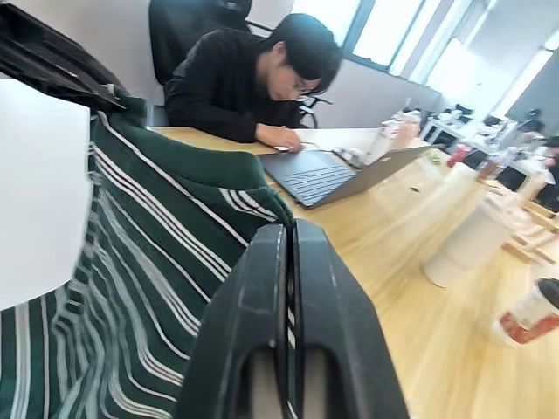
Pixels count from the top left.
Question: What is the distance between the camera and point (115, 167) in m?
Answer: 0.166

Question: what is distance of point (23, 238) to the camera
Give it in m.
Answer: 0.366

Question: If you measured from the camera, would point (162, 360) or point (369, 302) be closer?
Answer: point (369, 302)

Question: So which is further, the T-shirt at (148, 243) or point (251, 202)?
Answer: T-shirt at (148, 243)

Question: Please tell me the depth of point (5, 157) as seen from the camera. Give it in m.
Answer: 0.470

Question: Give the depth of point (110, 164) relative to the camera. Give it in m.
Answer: 0.169

